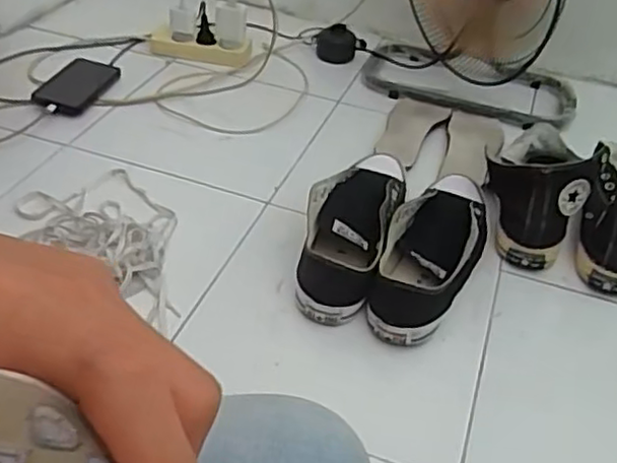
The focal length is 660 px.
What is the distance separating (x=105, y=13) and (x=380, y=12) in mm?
503

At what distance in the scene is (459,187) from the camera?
82.0 centimetres

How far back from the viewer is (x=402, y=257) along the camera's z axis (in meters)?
0.746

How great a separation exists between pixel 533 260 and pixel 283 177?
0.335 m

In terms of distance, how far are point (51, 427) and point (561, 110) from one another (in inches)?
41.27

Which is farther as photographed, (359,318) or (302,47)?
(302,47)

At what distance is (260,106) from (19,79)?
0.370 metres

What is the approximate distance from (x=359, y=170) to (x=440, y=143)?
216 mm

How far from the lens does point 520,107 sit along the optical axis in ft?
3.414

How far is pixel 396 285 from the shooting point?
2.132 ft

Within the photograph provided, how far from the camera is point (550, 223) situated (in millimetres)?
765

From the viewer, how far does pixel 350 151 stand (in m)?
0.943

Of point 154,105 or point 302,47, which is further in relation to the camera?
point 302,47

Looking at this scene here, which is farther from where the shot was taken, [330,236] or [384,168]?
[384,168]

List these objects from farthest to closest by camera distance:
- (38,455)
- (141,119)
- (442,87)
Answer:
(442,87) > (141,119) > (38,455)

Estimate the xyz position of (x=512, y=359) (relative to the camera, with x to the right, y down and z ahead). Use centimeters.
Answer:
(21.8, 13.7, 70.5)

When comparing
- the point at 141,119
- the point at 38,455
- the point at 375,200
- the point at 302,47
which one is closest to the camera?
the point at 38,455

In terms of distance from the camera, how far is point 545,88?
112.3cm

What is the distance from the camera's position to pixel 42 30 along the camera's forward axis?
3.781 ft

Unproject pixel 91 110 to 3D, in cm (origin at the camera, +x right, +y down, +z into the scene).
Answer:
(-32.2, -18.1, 99.3)

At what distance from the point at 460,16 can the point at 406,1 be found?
127 millimetres

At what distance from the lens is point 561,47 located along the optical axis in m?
1.199

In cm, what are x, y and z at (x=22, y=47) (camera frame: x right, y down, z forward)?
(-47.8, -30.8, 111.8)
